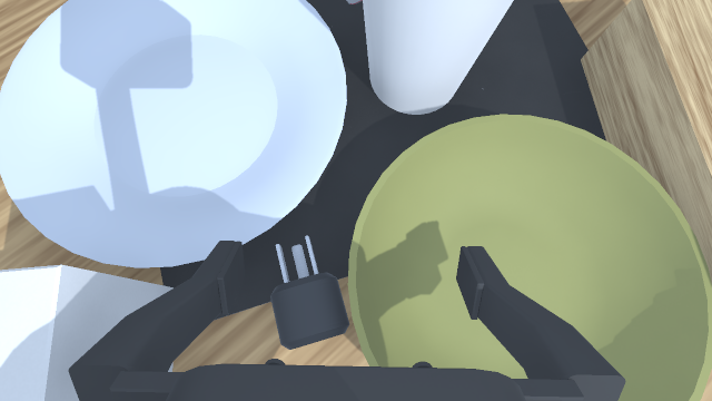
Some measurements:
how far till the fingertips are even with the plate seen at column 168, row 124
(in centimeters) About 6.5 cm
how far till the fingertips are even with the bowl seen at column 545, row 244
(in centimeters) About 2.4 cm
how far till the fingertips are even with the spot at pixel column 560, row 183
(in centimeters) About 3.3 cm
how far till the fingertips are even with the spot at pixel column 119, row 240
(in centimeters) About 1.4 cm
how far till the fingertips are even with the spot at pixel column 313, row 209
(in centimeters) About 3.8 cm
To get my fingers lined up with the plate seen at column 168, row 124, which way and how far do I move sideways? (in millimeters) Left by 95 mm
